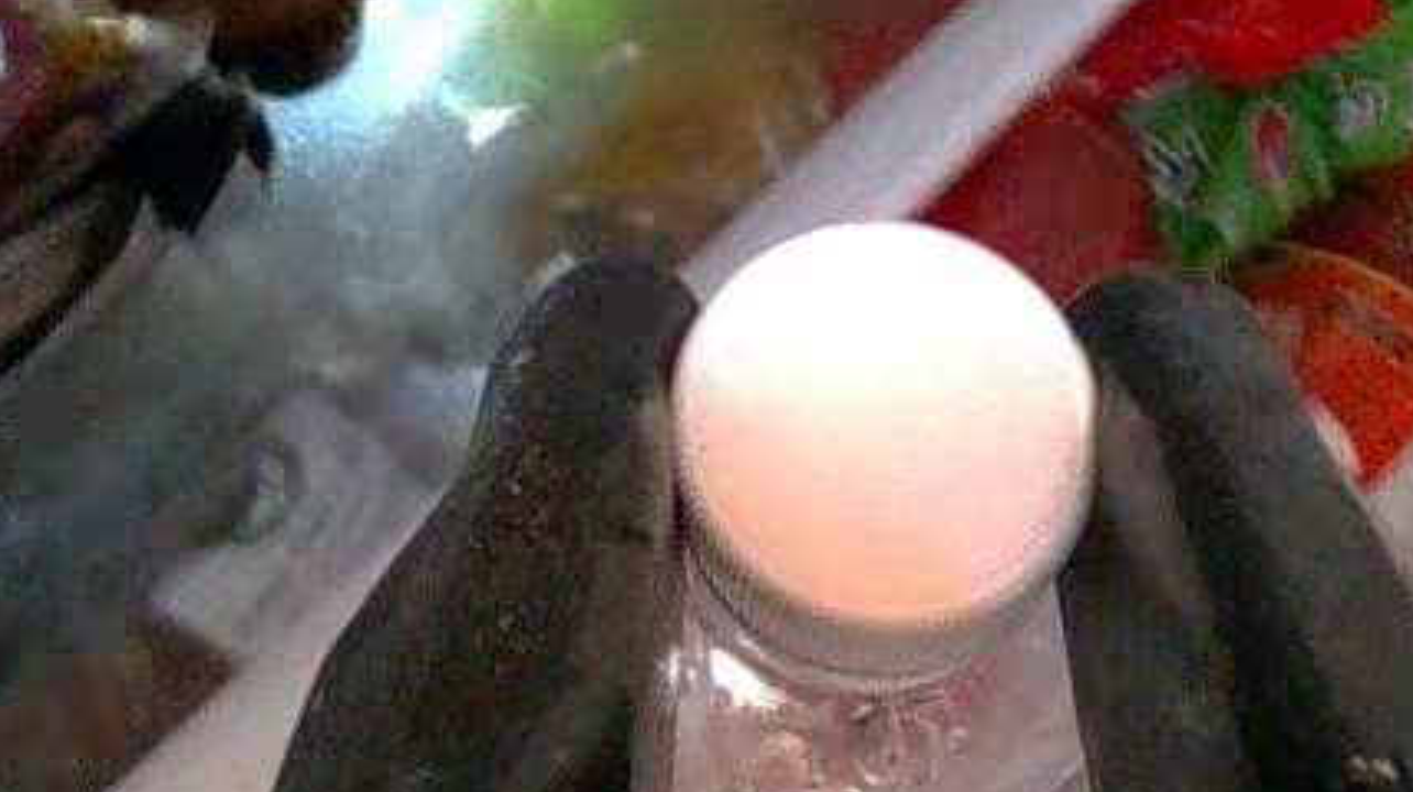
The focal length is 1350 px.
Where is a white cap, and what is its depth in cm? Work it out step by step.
Pixel: (879, 391)
Opposite edges: (884, 226), (884, 674)
Span in the image = 674 - 226 = 448 px
Physical span: about 2.9 cm
Depth = focal length * physical span / span in the image = 1350 * 2.9 / 448 = 8.7 cm
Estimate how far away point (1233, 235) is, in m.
0.410
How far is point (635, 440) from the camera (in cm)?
7.7
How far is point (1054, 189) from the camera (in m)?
0.404
